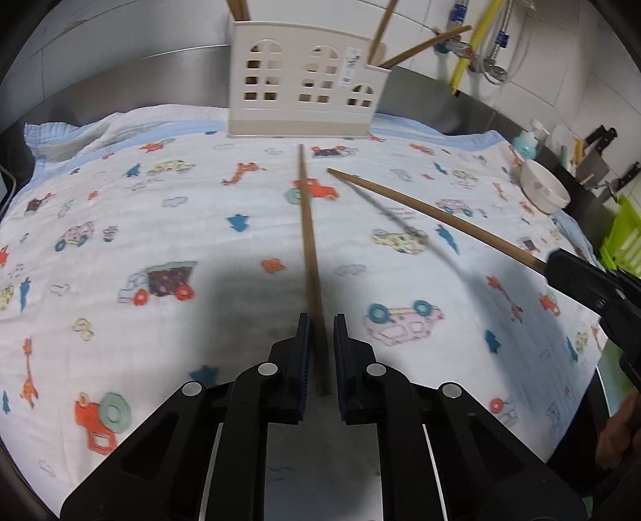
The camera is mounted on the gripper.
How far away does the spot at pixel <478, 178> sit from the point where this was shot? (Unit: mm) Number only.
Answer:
323
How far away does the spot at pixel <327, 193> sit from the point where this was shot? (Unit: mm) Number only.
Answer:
206
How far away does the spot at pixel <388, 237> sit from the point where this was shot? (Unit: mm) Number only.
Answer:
185
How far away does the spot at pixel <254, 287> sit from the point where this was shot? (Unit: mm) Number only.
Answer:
137
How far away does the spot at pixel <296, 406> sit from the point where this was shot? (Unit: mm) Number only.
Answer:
66
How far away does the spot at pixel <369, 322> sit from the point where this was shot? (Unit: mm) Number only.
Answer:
136
